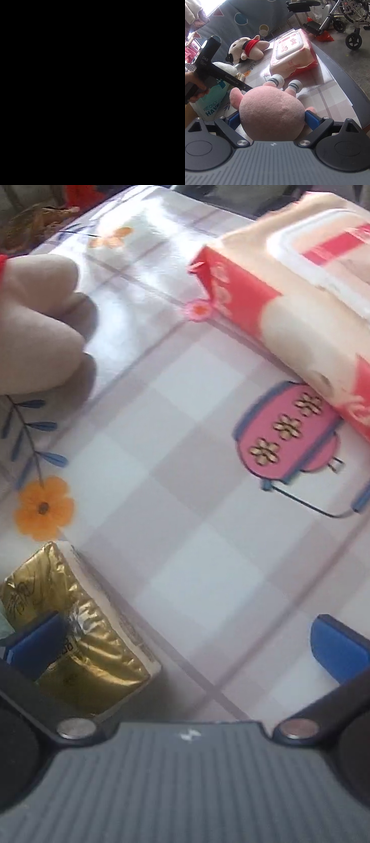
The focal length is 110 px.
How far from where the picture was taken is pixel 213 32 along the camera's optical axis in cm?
134.0

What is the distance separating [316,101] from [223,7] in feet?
5.907

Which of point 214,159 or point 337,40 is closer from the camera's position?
point 214,159

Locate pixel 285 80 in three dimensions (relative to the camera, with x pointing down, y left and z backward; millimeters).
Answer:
(-31, -20, -269)

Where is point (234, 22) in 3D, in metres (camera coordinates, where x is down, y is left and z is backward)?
(-1.063, 0.644, -1.272)

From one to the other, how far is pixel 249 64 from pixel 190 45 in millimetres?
2120

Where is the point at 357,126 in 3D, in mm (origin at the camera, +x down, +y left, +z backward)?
(32, -75, -76)

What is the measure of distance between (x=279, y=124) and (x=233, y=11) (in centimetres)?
173.5

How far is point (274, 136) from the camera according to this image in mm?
116

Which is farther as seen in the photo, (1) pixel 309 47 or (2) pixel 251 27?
(2) pixel 251 27

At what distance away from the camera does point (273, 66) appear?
25.5 centimetres

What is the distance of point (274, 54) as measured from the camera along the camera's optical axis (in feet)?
0.924

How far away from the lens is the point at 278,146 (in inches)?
2.43

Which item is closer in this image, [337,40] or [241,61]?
[241,61]

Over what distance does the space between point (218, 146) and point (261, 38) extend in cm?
167.4

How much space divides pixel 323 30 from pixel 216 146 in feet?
2.982

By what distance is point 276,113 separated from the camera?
0.115m

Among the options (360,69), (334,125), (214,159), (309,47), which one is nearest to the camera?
(214,159)

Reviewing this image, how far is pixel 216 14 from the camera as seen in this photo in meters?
1.137

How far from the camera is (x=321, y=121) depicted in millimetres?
103

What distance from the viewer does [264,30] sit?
1.391 meters

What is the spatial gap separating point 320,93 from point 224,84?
1.152ft

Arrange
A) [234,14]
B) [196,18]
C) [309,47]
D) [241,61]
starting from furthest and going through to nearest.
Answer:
1. [234,14]
2. [196,18]
3. [241,61]
4. [309,47]
